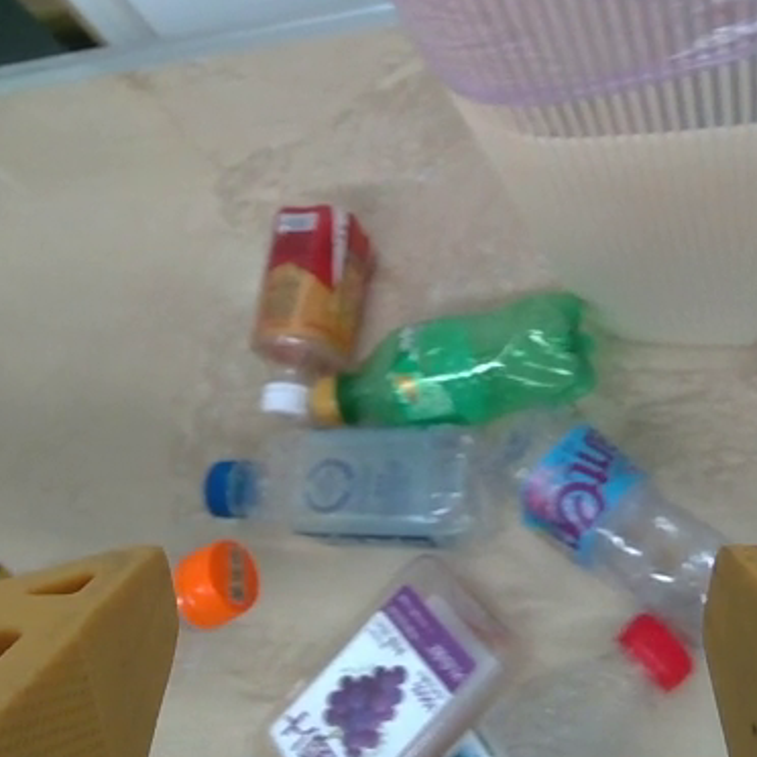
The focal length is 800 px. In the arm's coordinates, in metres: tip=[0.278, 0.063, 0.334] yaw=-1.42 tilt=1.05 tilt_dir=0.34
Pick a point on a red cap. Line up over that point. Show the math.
Red cap: at (658, 652)
Where the gripper would land: (668, 732)
Gap right in the picture ≈ 0.002 m
Gap up in the picture ≈ 0.029 m
Picture right, in the arm's axes = (cos(yaw), sin(yaw)) = (cos(-1.42), sin(-1.42)) = (0.150, -0.989)
Picture up, in the arm's axes = (-sin(yaw), cos(yaw)) = (0.989, 0.150)
Move = gap right × picture right + gap up × picture up = 0.002 × (0.150, -0.989) + 0.029 × (0.989, 0.150) = (0.029, 0.002) m
Goal = tip + move = (0.278, 0.063) + (0.029, 0.002) = (0.307, 0.065) m
Length of the move = √(0.029² + 0.002²) = 0.029 m
Lined up before moving (within 0.02 m)? 0.029 ≥ 0.02, so no
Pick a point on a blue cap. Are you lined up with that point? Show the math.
Blue cap: at (220, 489)
Where the gripper would land: (668, 732)
Gap right in the picture ≈ -0.223 m
Gap up in the picture ≈ 0.120 m
Picture right, in the arm's axes = (cos(yaw), sin(yaw)) = (cos(-1.42), sin(-1.42)) = (0.150, -0.989)
Picture up, in the arm's axes = (-sin(yaw), cos(yaw)) = (0.989, 0.150)
Move = gap right × picture right + gap up × picture up = -0.223 × (0.150, -0.989) + 0.120 × (0.989, 0.150) = (0.085, 0.239) m
Goal = tip + move = (0.278, 0.063) + (0.085, 0.239) = (0.363, 0.302) m
Length of the move = √(0.085² + 0.239²) = 0.254 m
Lined up (within 0.02 m)? 0.254 ≥ 0.02, so no
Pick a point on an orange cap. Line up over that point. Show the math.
Orange cap: at (216, 587)
Where the gripper would land: (668, 732)
Gap right in the picture ≈ -0.149 m
Gap up in the picture ≈ 0.044 m
Picture right, in the arm's axes = (cos(yaw), sin(yaw)) = (cos(-1.42), sin(-1.42)) = (0.150, -0.989)
Picture up, in the arm's axes = (-sin(yaw), cos(yaw)) = (0.989, 0.150)
Move = gap right × picture right + gap up × picture up = -0.149 × (0.150, -0.989) + 0.044 × (0.989, 0.150) = (0.021, 0.154) m
Goal = tip + move = (0.278, 0.063) + (0.021, 0.154) = (0.299, 0.217) m
Length of the move = √(0.021² + 0.154²) = 0.155 m
Lined up before moving (within 0.02 m)? 0.155 ≥ 0.02, so no
